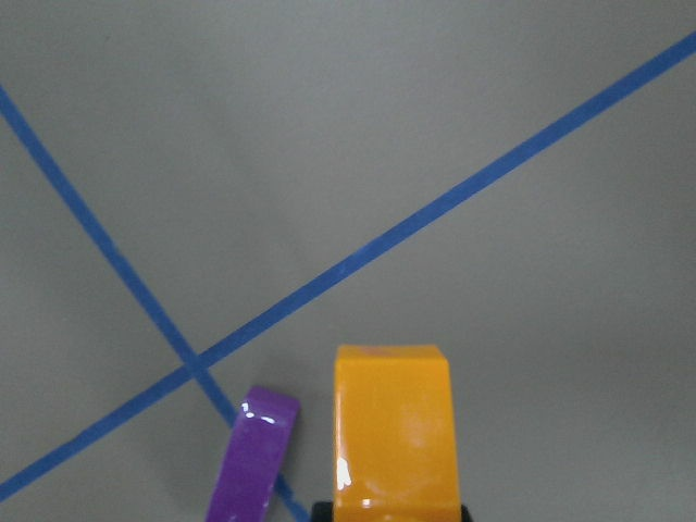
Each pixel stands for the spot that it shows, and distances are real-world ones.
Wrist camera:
point (318, 395) distance from point (494, 367):
4.2 in
more distant: point (388, 505) or point (494, 367):
point (494, 367)
camera depth of point (571, 98):
11.0 in
point (388, 505) to point (248, 199) straight line:
8.2 in
point (127, 291) / point (571, 98) distance:
11.1 in
viewer distance to point (207, 129):
11.5 in
point (318, 395) distance from lens:
12.0 in
point (127, 291) distance from lens:
12.0 in
